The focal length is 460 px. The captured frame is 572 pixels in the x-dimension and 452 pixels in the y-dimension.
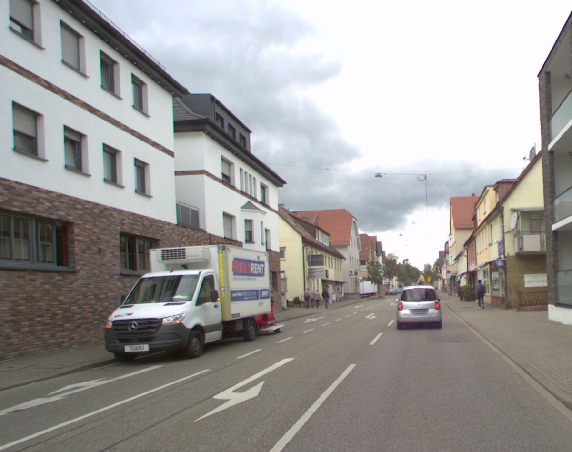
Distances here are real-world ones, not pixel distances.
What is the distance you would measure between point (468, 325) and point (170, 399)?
12.8m

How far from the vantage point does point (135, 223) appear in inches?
728

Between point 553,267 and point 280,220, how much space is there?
97.4 ft

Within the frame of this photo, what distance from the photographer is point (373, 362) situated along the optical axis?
941cm

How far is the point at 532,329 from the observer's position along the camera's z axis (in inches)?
501

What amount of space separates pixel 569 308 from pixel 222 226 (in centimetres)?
1758

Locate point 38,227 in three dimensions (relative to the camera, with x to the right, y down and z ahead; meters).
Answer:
(-6.26, 0.19, 14.84)

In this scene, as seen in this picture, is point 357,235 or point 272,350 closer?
point 272,350

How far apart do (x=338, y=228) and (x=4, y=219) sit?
59026 mm

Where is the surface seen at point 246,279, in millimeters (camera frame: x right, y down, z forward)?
(-1068, 1667, 15241)

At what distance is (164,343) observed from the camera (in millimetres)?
11568

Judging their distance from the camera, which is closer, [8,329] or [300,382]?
[300,382]

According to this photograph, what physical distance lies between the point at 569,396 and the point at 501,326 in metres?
10.2

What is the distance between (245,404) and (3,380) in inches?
266

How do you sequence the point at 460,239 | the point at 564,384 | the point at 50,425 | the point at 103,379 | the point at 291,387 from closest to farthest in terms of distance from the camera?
the point at 564,384, the point at 50,425, the point at 291,387, the point at 103,379, the point at 460,239

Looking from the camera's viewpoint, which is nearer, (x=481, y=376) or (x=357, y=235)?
(x=481, y=376)

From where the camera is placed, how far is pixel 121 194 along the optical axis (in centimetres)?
1804

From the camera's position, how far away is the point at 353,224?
246 feet

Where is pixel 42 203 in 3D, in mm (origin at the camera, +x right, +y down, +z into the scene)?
(-6052, -469, 14637)

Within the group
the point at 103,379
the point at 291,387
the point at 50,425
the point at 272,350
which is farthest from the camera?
the point at 272,350

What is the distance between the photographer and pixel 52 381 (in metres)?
10.9

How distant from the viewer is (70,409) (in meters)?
7.71

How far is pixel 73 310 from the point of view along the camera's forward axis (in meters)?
15.1
